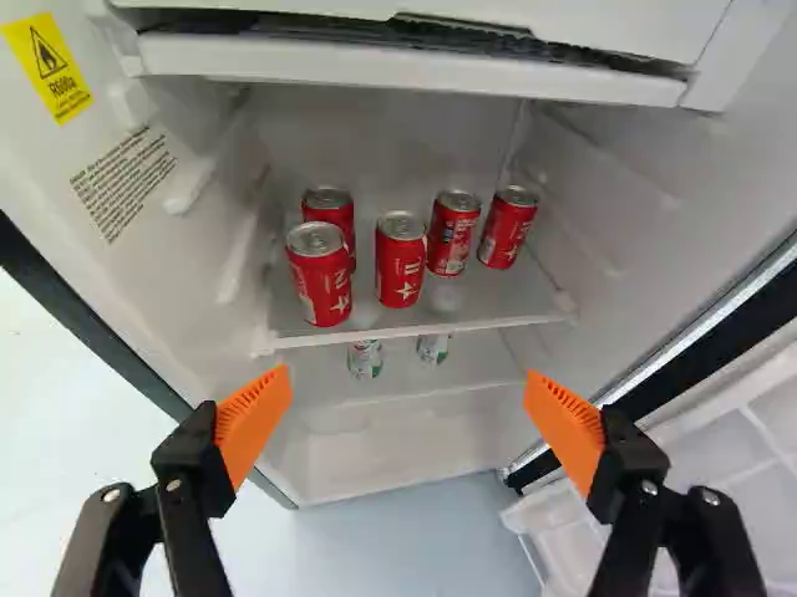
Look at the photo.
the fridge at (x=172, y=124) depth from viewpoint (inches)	7.4
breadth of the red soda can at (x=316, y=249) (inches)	2.1
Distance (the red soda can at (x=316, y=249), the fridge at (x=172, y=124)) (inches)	4.9
